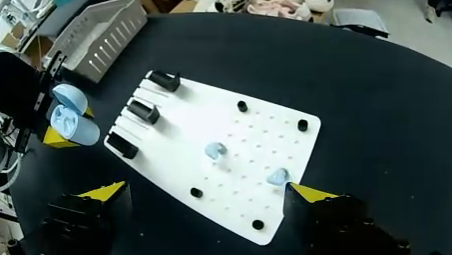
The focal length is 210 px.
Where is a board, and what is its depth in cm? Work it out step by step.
Position in the image: (185, 130)
Edge pixels: (182, 202), (236, 93)
Size in pixels = sqrt((236 - 182)^2 + (202 - 93)^2) = 122 px
True size: about 15.9 cm
Depth = focal length * true size / size in pixels = 210 * 15.9 / 122 = 27.4 cm
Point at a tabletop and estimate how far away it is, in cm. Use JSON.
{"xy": [383, 87], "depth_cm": 21.4}
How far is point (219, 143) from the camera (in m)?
0.24
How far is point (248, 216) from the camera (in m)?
0.20
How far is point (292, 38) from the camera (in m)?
0.31
